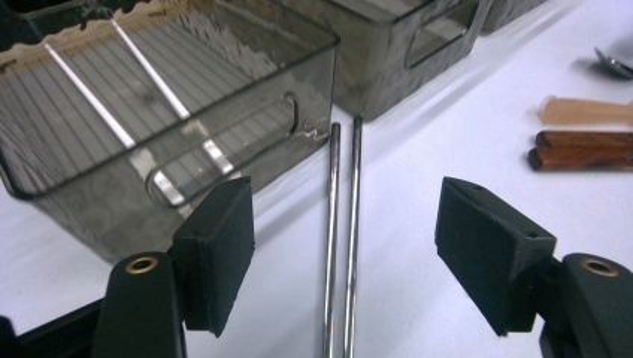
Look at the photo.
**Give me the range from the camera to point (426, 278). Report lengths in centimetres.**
17.2 cm

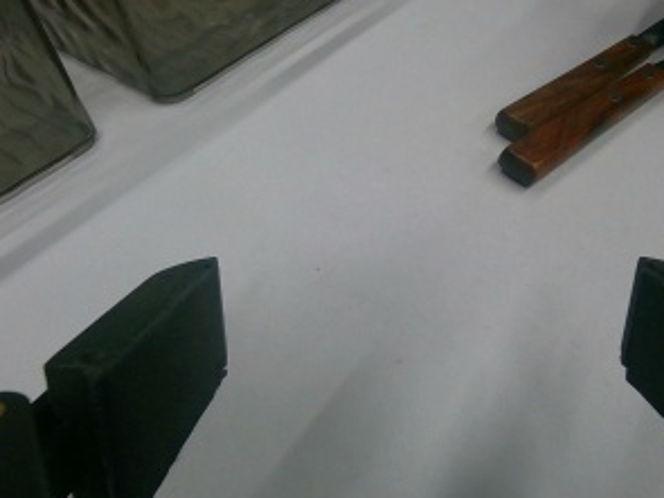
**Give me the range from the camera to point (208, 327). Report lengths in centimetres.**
8.9 cm

